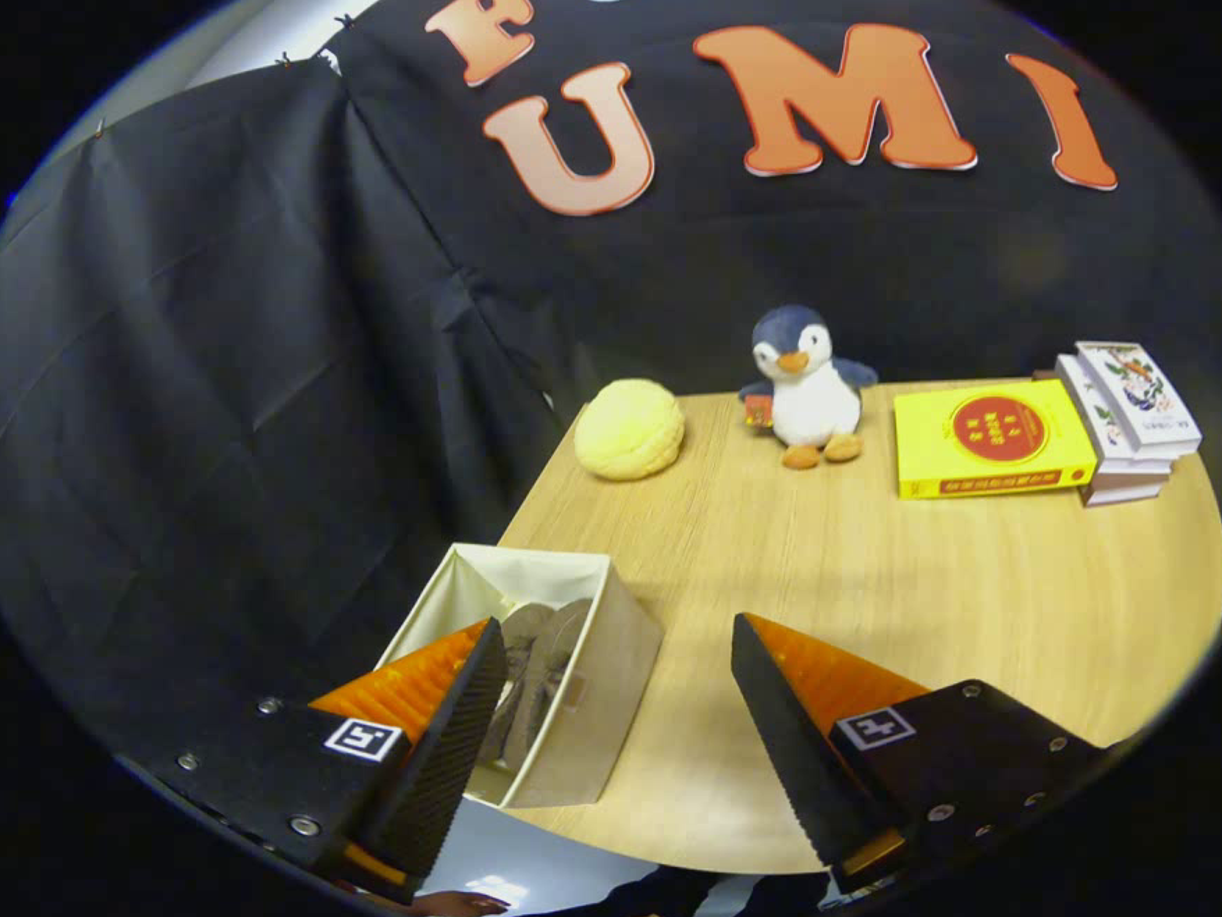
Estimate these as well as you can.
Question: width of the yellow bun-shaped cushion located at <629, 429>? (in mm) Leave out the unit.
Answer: 162

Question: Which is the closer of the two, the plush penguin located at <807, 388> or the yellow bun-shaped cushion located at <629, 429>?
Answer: plush penguin

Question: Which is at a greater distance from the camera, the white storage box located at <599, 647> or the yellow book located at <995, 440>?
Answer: yellow book

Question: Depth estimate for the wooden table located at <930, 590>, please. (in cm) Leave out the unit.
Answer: 36.5

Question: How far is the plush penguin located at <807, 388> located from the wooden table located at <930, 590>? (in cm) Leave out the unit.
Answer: 31.8

